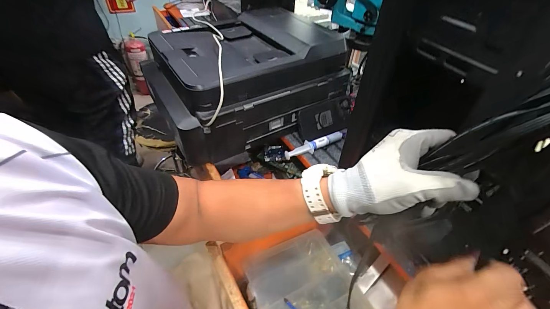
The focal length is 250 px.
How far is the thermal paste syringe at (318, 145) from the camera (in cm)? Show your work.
Opposite edges: (284, 154), (344, 136)
Real span ≈ 14.7 cm
Apparent span = √((344 − 284)² + (154 − 136)²) = 63 px
Distance = focal length × real span ÷ apparent span = 250 × 14.7 ÷ 63 = 58.3 cm
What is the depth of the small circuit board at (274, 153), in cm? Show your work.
Opposite edges: (263, 155), (285, 155)
Real span ≈ 5.9 cm
Apparent span = 285 − 263 = 22 px
Distance = focal length × real span ÷ apparent span = 250 × 5.9 ÷ 22 = 67.0 cm
